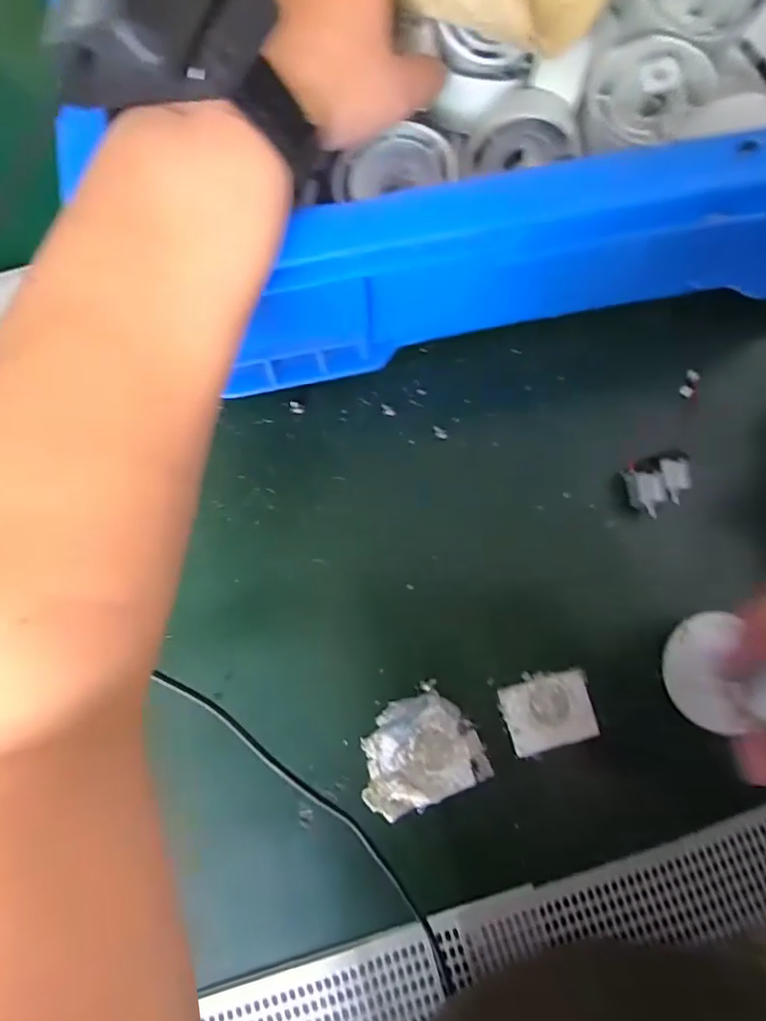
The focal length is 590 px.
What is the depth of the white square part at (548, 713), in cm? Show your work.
Edge pixels: (505, 724), (590, 698)
Actual size ≈ 4.8 cm
Size in the image = √((590 - 505)² + (724 - 698)²) = 89 px
Depth = focal length · actual size / size in the image = 590 · 4.8 / 89 = 31.8 cm
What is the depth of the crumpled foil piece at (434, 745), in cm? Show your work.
Edge pixels: (361, 796), (480, 739)
Actual size ≈ 7.0 cm
Size in the image = √((480 - 361)² + (796 - 739)²) = 132 px
Depth = focal length · actual size / size in the image = 590 · 7.0 / 132 = 31.3 cm
